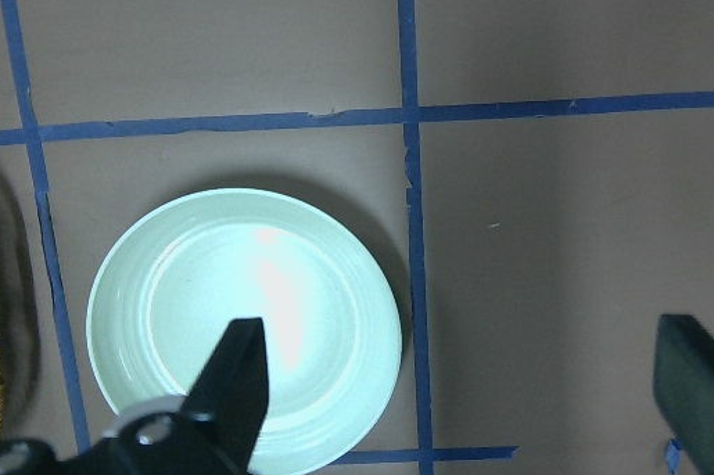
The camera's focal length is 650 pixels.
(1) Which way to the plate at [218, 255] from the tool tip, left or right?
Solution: left
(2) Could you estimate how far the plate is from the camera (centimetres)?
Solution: ~41.4 cm
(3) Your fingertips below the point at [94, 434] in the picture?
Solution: no
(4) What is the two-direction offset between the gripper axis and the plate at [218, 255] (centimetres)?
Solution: 14.1 cm to the left, 6.3 cm down
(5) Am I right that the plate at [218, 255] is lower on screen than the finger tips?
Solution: no
